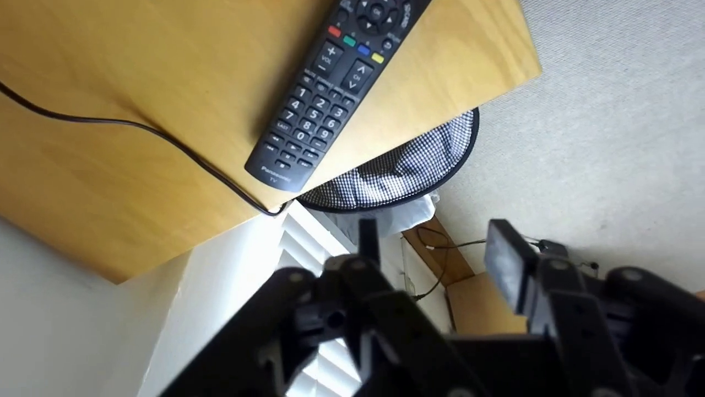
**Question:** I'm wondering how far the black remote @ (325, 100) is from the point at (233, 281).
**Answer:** 345 mm

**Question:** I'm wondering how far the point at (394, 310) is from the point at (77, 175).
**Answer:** 365 mm

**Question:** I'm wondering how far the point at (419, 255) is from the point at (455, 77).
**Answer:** 1291 mm

